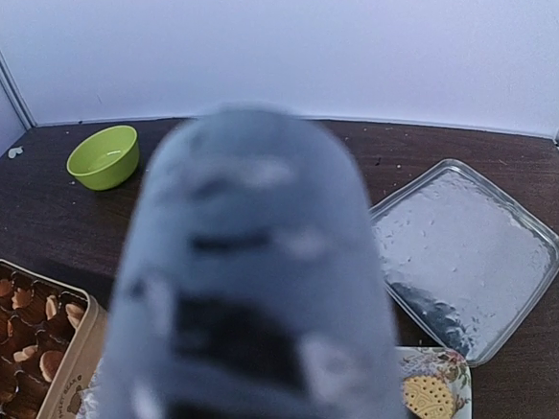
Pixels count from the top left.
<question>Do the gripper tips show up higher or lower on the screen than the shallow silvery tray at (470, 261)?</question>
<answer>The gripper tips are lower in the photo.</answer>
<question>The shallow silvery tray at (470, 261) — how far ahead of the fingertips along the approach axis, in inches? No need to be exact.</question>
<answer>6 in from the fingertips.</answer>
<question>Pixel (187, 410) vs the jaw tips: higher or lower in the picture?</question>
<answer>In the picture, pixel (187, 410) appears lower than the jaw tips.</answer>
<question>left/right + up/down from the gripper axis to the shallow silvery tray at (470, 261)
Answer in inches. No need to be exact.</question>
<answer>Go 7 in to the right and 3 in down.</answer>
